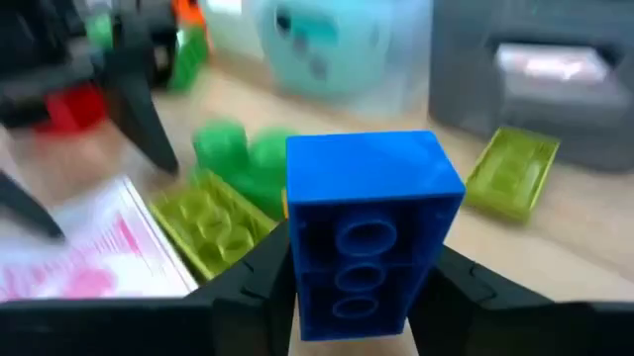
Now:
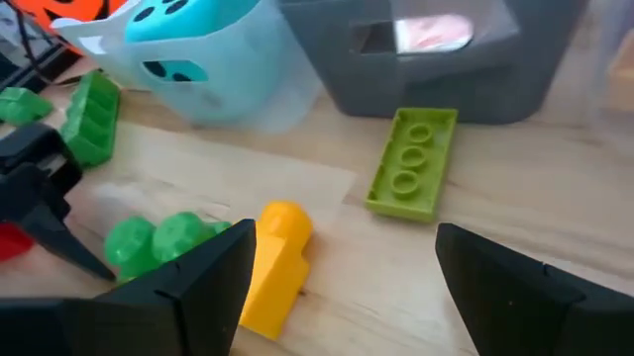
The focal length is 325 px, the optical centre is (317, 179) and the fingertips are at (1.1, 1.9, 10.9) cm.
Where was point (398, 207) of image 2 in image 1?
[495, 193]
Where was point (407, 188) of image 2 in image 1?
[504, 186]
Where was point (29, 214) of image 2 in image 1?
[129, 74]
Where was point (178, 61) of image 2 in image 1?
[313, 19]
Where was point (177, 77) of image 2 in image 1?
[298, 37]
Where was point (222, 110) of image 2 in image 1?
[324, 82]
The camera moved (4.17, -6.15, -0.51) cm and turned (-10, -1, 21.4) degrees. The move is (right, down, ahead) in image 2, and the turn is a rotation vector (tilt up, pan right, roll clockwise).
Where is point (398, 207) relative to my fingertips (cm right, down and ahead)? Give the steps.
Same point in image 1: (495, 193)
Lens distortion: small
Without the rotation = (495, 193) rotated by (10, 1, -21.4) degrees = (489, 67)
Parallax in y = 67 − 207 = -140 px
Pixels from centre = 67 − 179 = -112 px
Depth = (focal length × move down − pixels from centre × move ahead) ÷ parallax = (325 × (-6.15) − (-112) × (-0.51)) ÷ (-140) = (-1998.75 − 57.12) ÷ (-140) = -2055.87 ÷ (-140) = 14.7 cm
Right of the camera = (x − centre x) × depth ÷ focal length = (398 − 317) × 14.7 ÷ 325 = 3.7 cm
Down from the camera = (y − centre y) × depth ÷ focal length = (207 − 179) × 14.7 ÷ 325 = 1.3 cm
From the fingertips = (right, down, depth) − fingertips = (3.7, 1.3, 14.7) − (1.1, 1.9, 10.9) = (2.6, -0.6, 3.8) cm
Between the fingers? no
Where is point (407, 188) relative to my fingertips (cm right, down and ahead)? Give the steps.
Same point in image 1: (504, 186)
Lens distortion: small
Without the rotation = (504, 186) rotated by (10, 1, -21.4) degrees = (496, 57)
Parallax in y = 57 − 188 = -131 px
Pixels from centre = 57 − 179 = -122 px
Depth = (focal length × move down − pixels from centre × move ahead) ÷ parallax = (325 × (-6.15) − (-122) × (-0.51)) ÷ (-131) = (-1998.75 − 62.22) ÷ (-131) = -2060.97 ÷ (-131) = 15.7 cm
Right of the camera = (x − centre x) × depth ÷ focal length = (407 − 317) × 15.7 ÷ 325 = 4.3 cm
Down from the camera = (y − centre y) × depth ÷ focal length = (188 − 179) × 15.7 ÷ 325 = 0.4 cm
From the fingertips = (right, down, depth) − fingertips = (4.3, 0.4, 15.7) − (1.1, 1.9, 10.9) = (3.2, -1.5, 4.8) cm
Between the fingers? no
